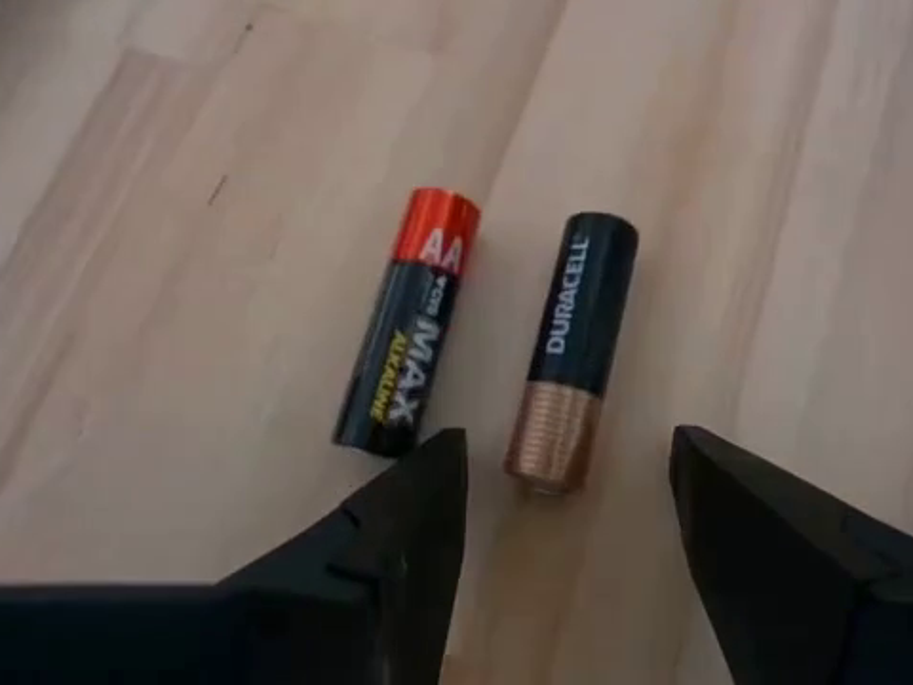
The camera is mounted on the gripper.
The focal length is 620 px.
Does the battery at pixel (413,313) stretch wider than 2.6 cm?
no
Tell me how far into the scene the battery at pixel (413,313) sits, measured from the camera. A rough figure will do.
10 cm
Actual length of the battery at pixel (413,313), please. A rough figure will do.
5 cm
